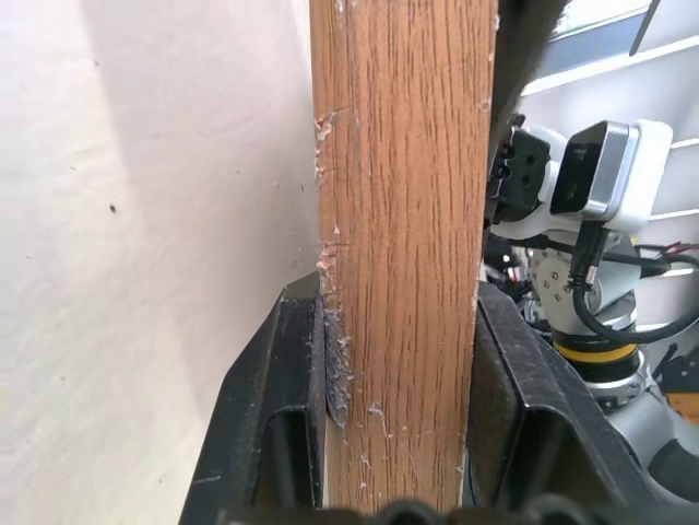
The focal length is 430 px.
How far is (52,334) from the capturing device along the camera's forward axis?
8.7 cm

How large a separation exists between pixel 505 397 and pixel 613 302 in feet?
0.90

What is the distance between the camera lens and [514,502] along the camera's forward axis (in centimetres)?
6.6

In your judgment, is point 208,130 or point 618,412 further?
point 618,412

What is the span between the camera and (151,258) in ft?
0.37

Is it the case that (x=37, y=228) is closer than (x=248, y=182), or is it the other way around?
(x=37, y=228)

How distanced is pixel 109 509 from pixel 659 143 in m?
0.23

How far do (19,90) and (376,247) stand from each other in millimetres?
80

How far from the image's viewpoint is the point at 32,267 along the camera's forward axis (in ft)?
0.28

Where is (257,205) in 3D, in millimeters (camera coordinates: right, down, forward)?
(-33, -21, 156)

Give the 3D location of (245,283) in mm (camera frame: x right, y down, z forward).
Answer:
(-35, 7, 145)

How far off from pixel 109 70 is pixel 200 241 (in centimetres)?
5.0

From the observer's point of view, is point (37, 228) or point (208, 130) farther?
point (208, 130)

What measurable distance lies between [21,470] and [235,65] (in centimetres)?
13.5

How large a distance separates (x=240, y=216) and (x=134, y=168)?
0.137ft

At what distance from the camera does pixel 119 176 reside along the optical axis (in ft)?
0.35

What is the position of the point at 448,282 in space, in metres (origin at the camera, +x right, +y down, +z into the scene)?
(0.017, 0.003, 0.072)

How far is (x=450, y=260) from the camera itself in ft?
0.23

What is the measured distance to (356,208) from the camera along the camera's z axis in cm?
7.1

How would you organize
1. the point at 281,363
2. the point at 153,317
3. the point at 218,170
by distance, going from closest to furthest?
the point at 281,363
the point at 153,317
the point at 218,170

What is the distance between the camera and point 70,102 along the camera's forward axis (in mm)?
96

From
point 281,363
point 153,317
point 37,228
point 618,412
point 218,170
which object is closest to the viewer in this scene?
point 281,363

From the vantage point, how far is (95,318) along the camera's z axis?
0.316 feet
